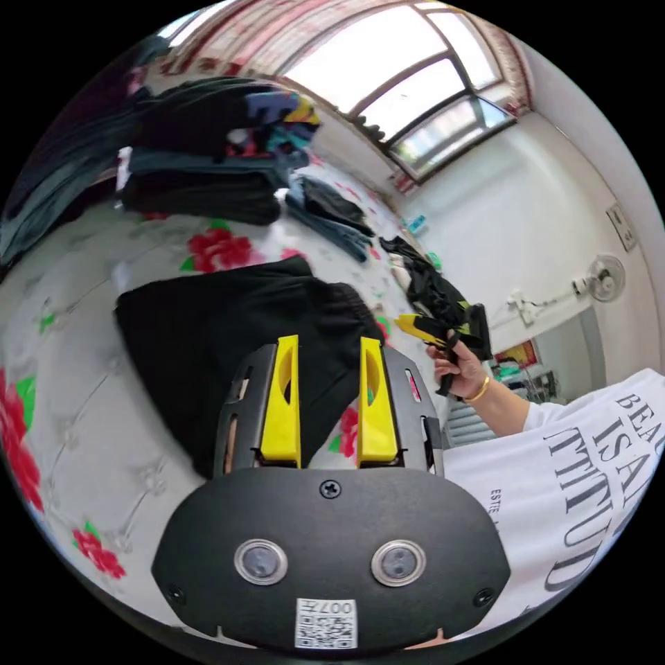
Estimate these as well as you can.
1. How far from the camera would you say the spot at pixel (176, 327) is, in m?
Its depth is about 0.220 m.
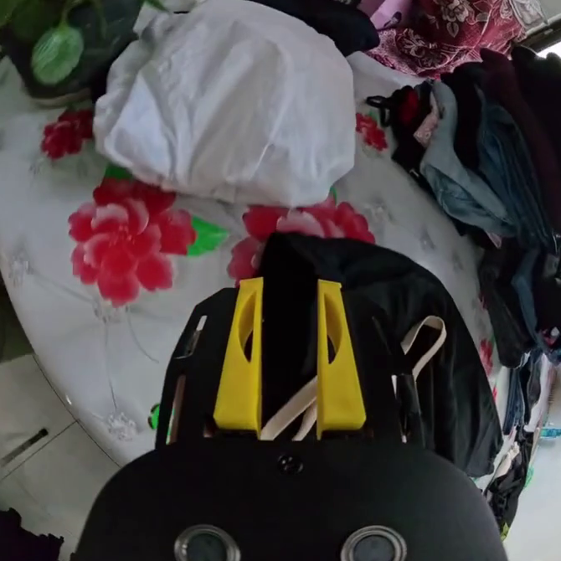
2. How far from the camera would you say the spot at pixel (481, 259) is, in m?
Its depth is about 0.540 m.
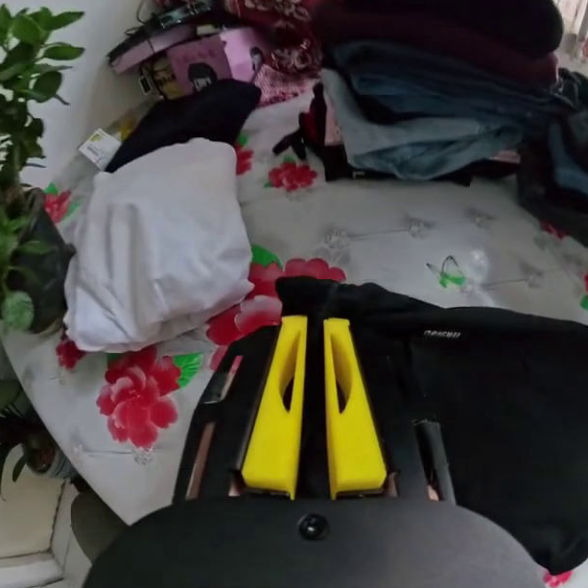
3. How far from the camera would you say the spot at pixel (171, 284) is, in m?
Its depth is about 0.296 m.
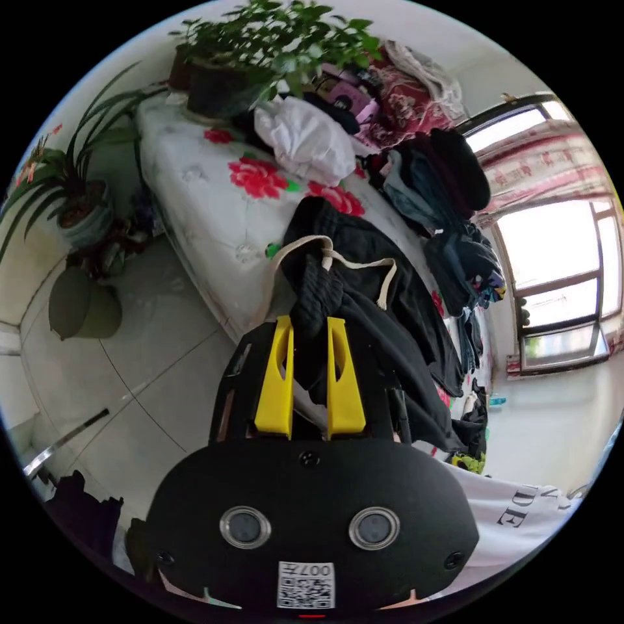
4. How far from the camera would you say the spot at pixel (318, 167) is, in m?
Its depth is about 0.376 m.
